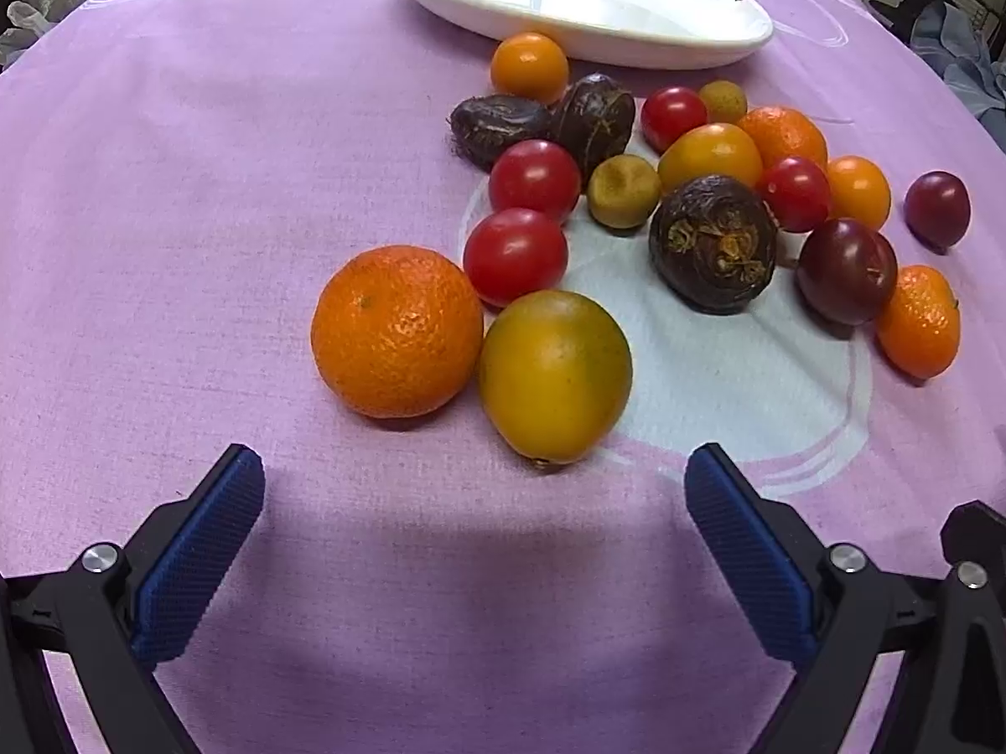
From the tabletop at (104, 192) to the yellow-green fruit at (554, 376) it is 20.7 centimetres.
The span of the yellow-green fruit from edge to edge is 3.8 centimetres.
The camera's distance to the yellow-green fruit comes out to 11.1 centimetres.
